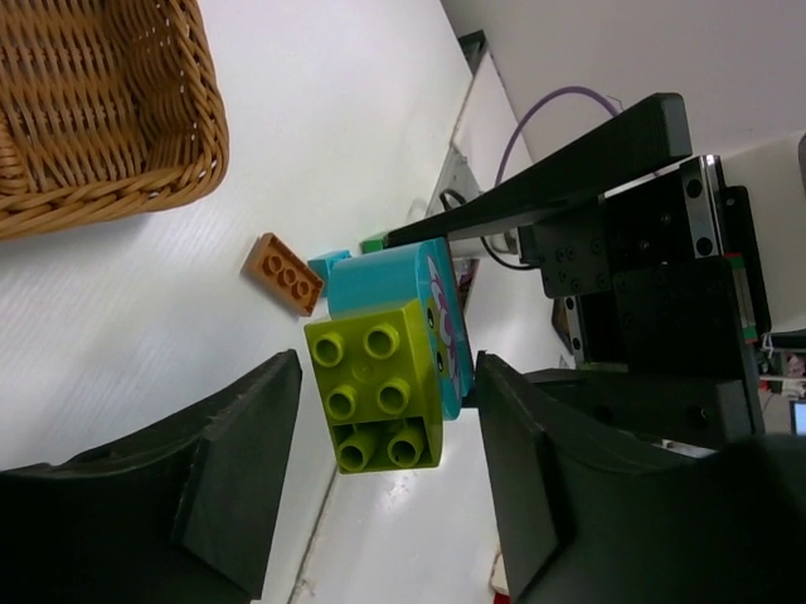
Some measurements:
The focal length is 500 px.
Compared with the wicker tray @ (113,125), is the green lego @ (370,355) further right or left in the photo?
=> right
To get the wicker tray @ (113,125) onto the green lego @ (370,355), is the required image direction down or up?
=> down
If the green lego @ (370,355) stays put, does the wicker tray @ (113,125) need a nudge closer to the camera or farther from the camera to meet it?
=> closer
